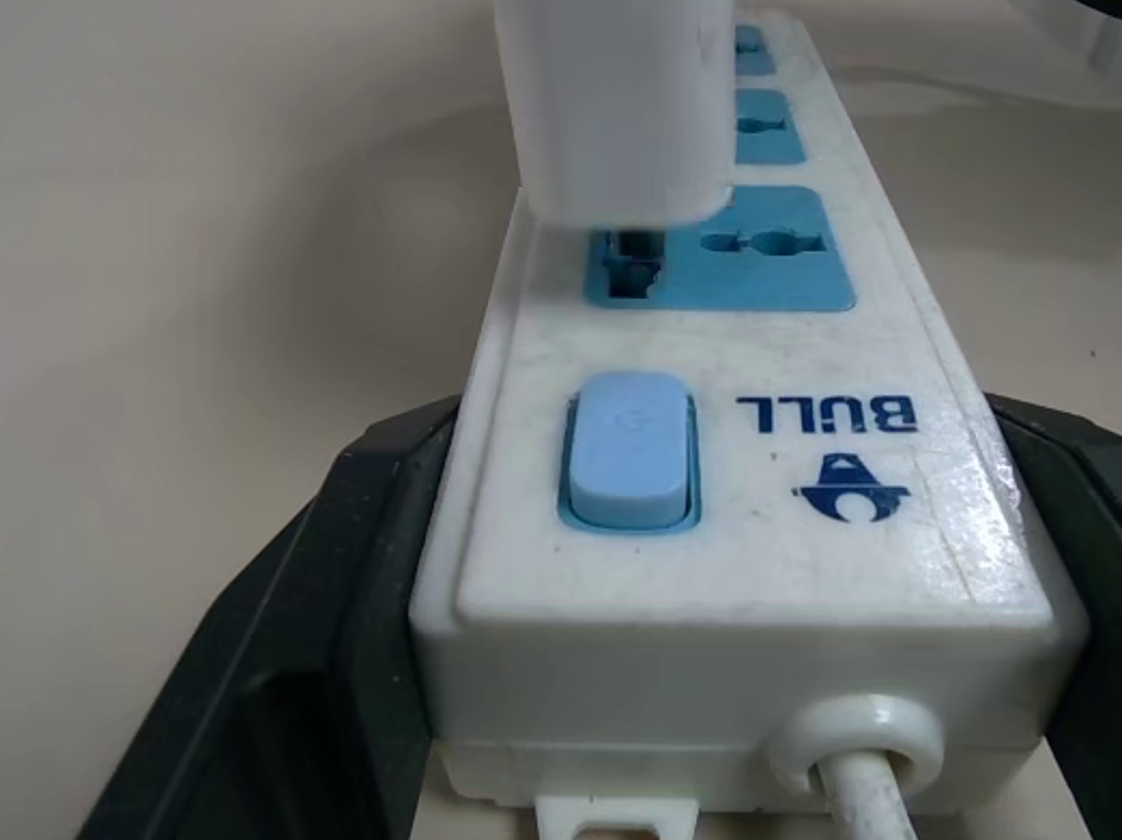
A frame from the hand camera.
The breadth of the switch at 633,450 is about 1 centimetre.
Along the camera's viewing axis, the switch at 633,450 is 8 centimetres out.
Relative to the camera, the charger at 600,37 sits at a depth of 7 centimetres.
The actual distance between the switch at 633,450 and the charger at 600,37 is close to 4 centimetres.
